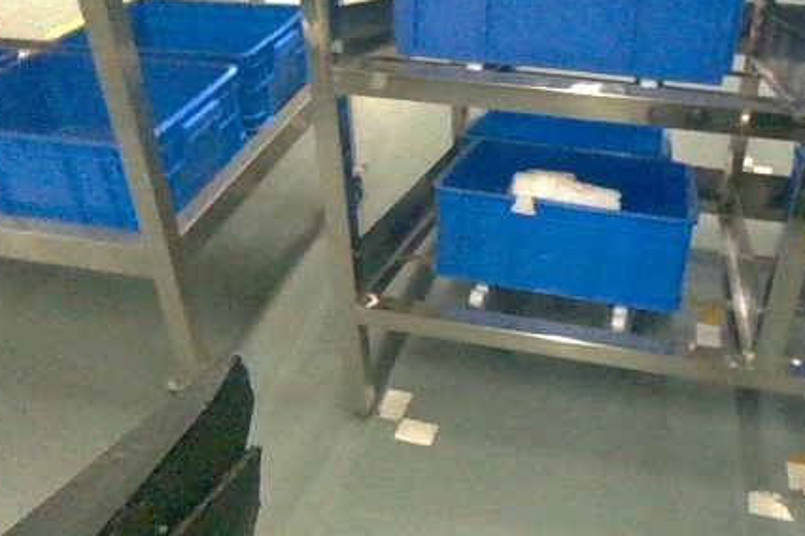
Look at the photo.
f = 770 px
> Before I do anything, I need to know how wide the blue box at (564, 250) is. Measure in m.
0.40 metres
